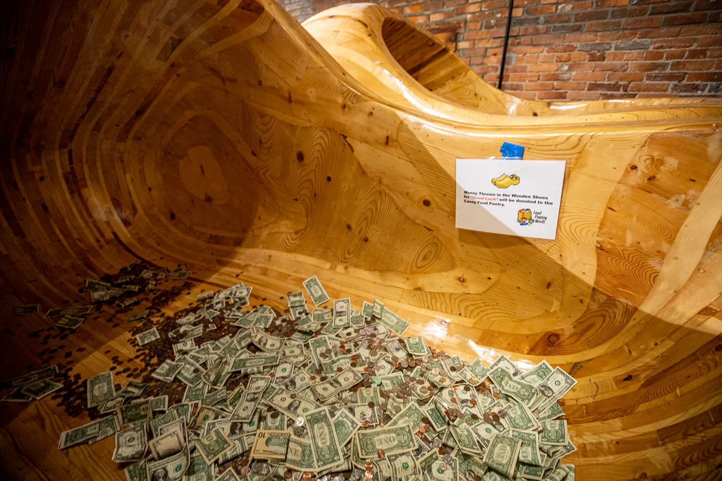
When sizing up the white paper sign at <510, 196> and the red brick at <684, 19>, the larger one is the white paper sign.
The red brick at <684, 19> and the white paper sign at <510, 196> sit about one hundred eighty-six centimetres from each other.
Of the white paper sign at <510, 196> and the red brick at <684, 19>, the one in front from the camera's view is the white paper sign.
